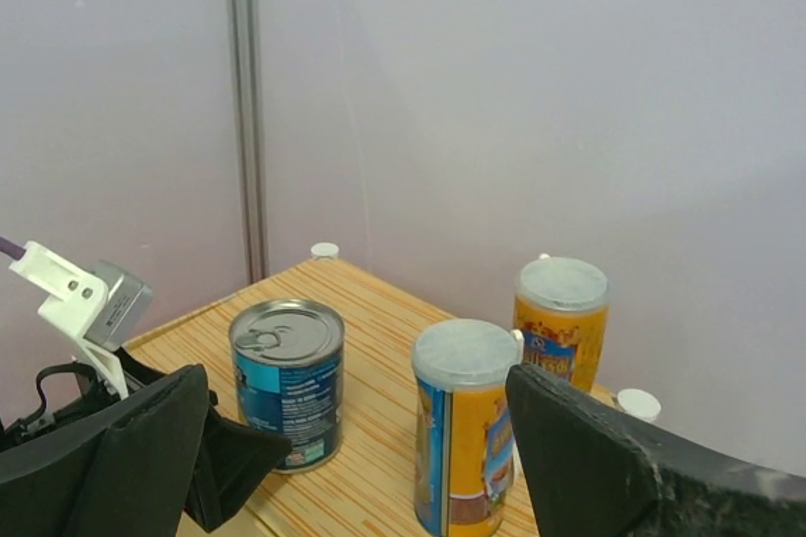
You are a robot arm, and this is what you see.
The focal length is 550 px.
If the pull-tab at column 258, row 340 gets towed away from the middle of the image, which side goes last, right or left?
Answer:
right
Which direction, left or right, would the pull-tab travel in this view if relocated to the gripper's other side?
Answer:
right
